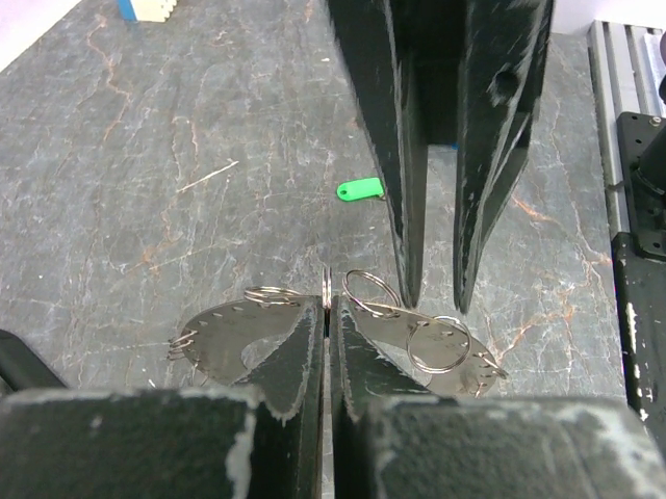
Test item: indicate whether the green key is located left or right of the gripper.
right
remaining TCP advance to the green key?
24.6 centimeters
